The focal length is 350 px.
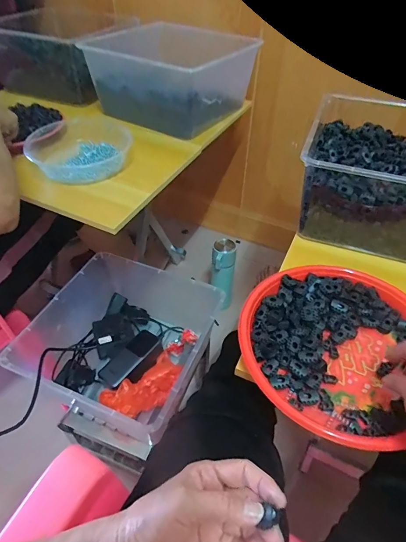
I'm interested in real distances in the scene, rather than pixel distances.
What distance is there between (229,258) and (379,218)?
517 mm

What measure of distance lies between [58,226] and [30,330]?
0.222 metres

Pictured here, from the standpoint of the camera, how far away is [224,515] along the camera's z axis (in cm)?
25.5

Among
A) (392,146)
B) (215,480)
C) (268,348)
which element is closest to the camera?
(215,480)

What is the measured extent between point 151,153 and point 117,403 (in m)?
0.477

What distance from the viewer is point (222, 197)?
1299 millimetres

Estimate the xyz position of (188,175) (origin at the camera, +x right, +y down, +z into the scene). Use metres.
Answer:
(-0.050, -0.337, 1.244)

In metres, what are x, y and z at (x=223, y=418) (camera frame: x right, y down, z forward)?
(0.027, 0.194, 0.466)

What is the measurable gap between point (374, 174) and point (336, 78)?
64.4 cm

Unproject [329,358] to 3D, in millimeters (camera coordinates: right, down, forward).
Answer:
(149, 103, 418)

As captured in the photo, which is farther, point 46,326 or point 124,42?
point 124,42

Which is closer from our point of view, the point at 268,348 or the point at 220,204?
the point at 268,348

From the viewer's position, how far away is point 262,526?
10.18 inches

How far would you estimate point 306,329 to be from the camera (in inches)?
17.01

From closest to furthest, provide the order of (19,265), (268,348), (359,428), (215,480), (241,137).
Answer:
(215,480), (359,428), (268,348), (19,265), (241,137)

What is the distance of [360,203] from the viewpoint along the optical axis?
0.501 metres

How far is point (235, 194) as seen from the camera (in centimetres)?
126.7

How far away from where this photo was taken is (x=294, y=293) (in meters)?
0.461

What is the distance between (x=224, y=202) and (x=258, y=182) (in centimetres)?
16.1

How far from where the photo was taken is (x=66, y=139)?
2.382ft

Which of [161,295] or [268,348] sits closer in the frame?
[268,348]

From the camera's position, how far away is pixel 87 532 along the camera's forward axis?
27.0 cm

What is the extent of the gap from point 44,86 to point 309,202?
2.561 ft
